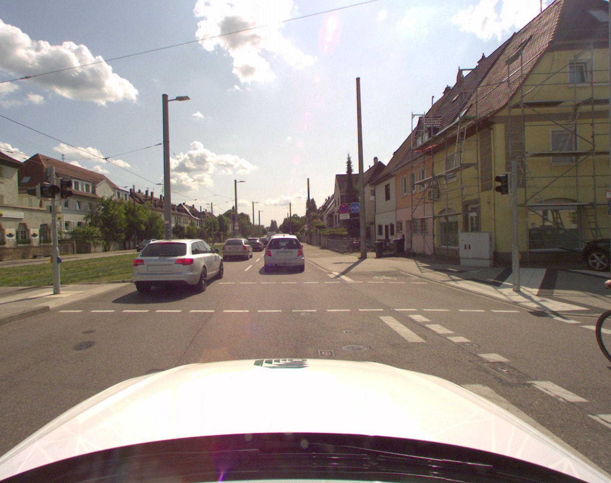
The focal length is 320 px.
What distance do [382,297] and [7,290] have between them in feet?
37.6

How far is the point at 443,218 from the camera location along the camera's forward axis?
19497 millimetres

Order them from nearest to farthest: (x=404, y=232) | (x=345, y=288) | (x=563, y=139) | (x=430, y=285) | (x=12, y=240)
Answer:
1. (x=345, y=288)
2. (x=430, y=285)
3. (x=563, y=139)
4. (x=404, y=232)
5. (x=12, y=240)

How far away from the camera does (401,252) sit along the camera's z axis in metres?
20.4

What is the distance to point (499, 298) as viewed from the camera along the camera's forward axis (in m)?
8.56

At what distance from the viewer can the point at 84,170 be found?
54.0 meters

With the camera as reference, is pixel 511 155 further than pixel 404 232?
No

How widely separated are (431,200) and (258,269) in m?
12.1

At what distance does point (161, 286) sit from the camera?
24.7 feet

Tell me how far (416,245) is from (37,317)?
69.9 ft

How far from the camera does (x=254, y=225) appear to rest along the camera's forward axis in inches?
2621

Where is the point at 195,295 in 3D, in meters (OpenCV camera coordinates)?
(-2.92, 1.40, 8.33)

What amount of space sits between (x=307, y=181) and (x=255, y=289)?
4651 centimetres

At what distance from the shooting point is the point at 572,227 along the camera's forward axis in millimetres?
16315

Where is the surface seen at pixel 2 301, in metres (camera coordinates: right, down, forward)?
(-7.61, 1.48, 7.48)

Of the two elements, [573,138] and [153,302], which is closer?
[153,302]

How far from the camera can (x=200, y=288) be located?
8.50m

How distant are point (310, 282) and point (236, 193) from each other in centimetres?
3232

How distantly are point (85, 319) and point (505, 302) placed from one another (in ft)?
30.1

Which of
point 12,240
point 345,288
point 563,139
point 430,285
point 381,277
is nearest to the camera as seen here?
point 345,288

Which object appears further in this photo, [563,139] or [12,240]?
[12,240]

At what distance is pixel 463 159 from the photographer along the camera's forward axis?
17.0 metres

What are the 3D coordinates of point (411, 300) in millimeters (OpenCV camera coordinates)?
(2458, 1362, 7969)
